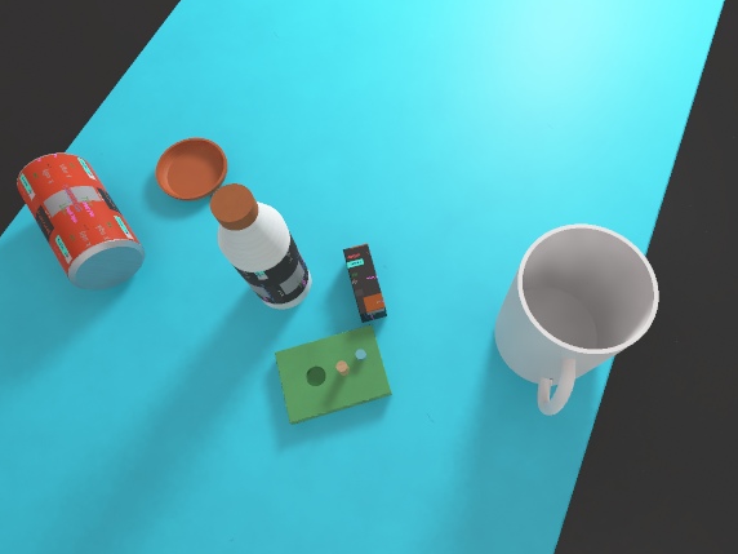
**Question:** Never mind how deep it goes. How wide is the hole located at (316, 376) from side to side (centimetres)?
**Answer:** 1.8 cm.

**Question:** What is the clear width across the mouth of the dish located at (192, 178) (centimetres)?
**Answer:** 6.7 cm.

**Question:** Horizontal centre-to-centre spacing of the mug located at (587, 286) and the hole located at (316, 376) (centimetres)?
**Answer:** 21.1 cm.

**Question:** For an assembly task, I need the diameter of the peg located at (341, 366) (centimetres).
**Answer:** 0.9 cm.

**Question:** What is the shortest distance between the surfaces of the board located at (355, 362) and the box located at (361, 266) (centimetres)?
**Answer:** 0.7 cm.

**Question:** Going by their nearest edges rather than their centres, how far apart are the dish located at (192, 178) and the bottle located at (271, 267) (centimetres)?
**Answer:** 9.7 cm.

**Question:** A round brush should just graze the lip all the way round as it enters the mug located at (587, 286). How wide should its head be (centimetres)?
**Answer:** 9.0 cm.

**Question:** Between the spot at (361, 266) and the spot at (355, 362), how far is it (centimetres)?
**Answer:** 8.7 cm.

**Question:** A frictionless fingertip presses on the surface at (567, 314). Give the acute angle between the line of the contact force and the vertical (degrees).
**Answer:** 0°.

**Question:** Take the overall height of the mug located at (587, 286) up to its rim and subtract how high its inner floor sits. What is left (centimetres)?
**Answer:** 11.8 cm.

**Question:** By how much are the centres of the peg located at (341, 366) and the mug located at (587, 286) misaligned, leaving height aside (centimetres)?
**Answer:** 18.6 cm.

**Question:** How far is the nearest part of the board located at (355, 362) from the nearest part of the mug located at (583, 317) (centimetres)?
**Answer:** 10.3 cm.

